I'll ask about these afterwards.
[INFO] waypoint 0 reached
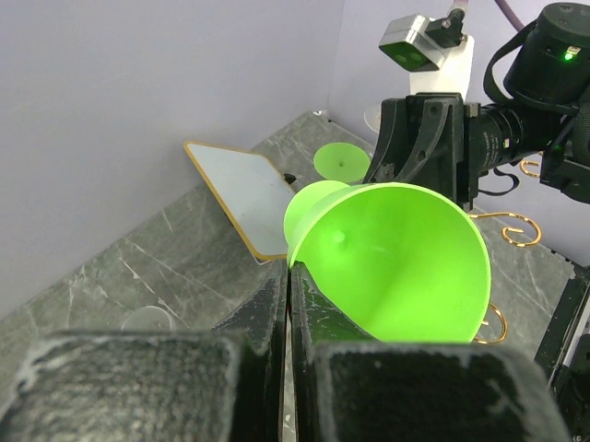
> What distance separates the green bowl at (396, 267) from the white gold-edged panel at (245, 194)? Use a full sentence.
Taking depth into account, the green bowl at (396, 267) and the white gold-edged panel at (245, 194) are 478mm apart.
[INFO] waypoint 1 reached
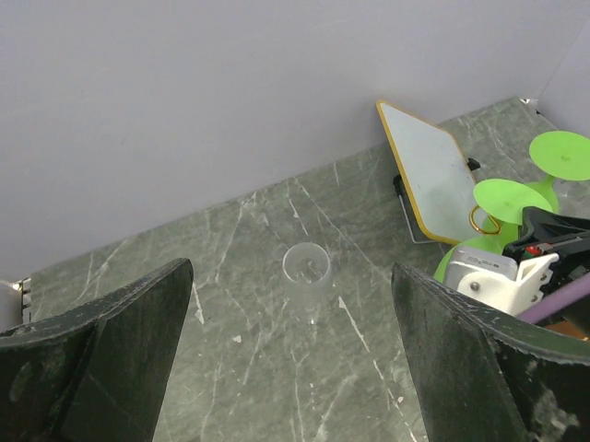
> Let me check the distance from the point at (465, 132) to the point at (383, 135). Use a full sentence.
From the point at (465, 132) to the point at (383, 135) it is 191mm.
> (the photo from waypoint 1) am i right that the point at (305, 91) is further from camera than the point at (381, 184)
no
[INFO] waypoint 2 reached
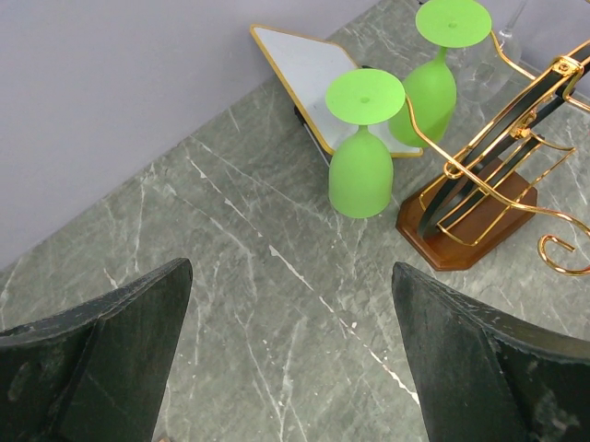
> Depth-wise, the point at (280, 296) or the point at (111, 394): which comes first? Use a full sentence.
Between the point at (280, 296) and the point at (111, 394), the one more in the foreground is the point at (111, 394).
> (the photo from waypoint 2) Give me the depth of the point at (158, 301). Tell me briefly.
The point at (158, 301) lies at roughly 114mm from the camera.
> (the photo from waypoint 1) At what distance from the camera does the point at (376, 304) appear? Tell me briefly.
The depth of the point at (376, 304) is 591mm.
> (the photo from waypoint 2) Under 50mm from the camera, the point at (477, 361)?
no
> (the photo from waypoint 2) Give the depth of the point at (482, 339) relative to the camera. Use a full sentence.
In camera coordinates, the point at (482, 339) has a depth of 78mm.
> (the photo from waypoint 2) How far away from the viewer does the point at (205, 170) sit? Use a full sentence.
Seen from the camera, the point at (205, 170) lies at a depth of 638mm.
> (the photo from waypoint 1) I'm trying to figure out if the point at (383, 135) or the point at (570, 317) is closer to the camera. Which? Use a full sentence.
Comparing the point at (383, 135) and the point at (570, 317), the smaller distance from the camera belongs to the point at (570, 317).
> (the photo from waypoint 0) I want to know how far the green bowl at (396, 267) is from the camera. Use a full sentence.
Along the camera's viewing axis, the green bowl at (396, 267) is 189mm out.
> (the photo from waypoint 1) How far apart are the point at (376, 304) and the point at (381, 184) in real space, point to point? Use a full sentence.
The actual distance between the point at (376, 304) and the point at (381, 184) is close to 250mm.
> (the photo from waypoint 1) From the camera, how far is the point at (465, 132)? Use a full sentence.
The image puts the point at (465, 132) at a depth of 784mm.
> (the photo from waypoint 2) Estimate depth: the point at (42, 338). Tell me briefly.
The point at (42, 338) sits 68mm from the camera.
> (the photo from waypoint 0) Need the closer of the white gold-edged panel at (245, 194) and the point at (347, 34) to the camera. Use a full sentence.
The nearer to the camera, of the white gold-edged panel at (245, 194) and the point at (347, 34), is the white gold-edged panel at (245, 194).
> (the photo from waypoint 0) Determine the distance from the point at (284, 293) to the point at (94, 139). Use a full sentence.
The actual distance between the point at (284, 293) and the point at (94, 139) is close to 541mm.
